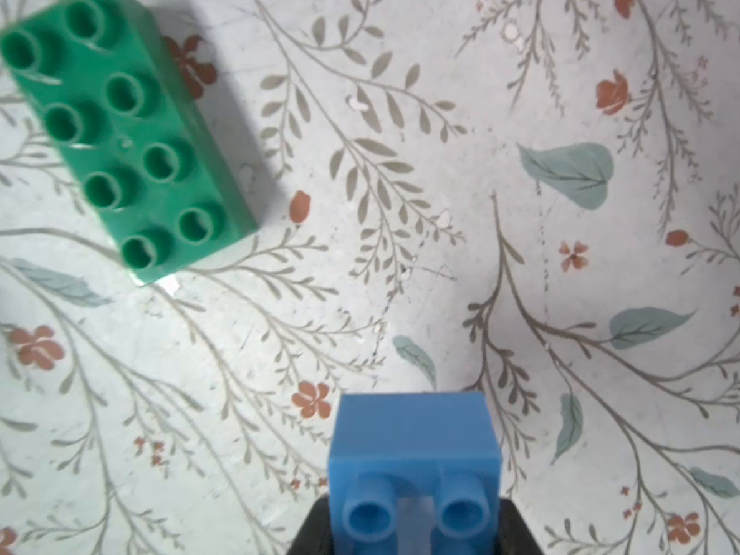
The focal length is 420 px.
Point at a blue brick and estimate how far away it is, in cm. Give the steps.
Pixel: (416, 456)
Endpoints: (332, 530), (496, 530)
Size in pixels = 496 − 332 = 164 px
True size ≈ 2.9 cm
Distance = focal length × true size / size in pixels = 420 × 2.9 / 164 = 7.4 cm
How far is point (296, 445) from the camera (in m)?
0.153
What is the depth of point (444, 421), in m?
0.079
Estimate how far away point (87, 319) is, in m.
0.135
